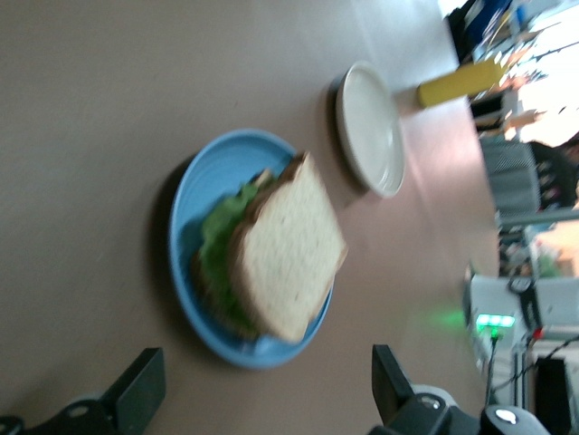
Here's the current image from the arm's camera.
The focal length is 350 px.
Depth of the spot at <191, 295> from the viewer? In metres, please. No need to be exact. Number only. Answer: 0.25
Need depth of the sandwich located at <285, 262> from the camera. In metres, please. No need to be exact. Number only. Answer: 0.26
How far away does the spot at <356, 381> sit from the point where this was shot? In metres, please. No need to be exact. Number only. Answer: 0.43
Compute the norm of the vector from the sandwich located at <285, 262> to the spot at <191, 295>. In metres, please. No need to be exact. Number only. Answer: 0.07
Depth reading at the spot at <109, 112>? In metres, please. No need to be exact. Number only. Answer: 0.24
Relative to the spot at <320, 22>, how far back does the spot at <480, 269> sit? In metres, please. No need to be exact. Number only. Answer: 0.59
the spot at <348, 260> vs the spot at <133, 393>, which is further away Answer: spot at <348, 260>
